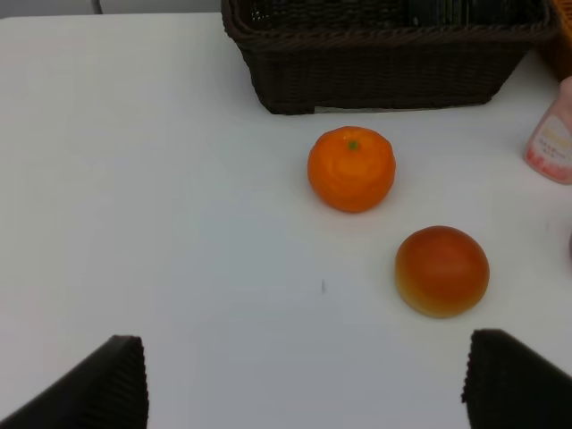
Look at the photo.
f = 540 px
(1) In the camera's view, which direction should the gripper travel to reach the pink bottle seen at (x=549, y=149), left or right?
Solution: right
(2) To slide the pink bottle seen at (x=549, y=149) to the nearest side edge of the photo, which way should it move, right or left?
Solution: right
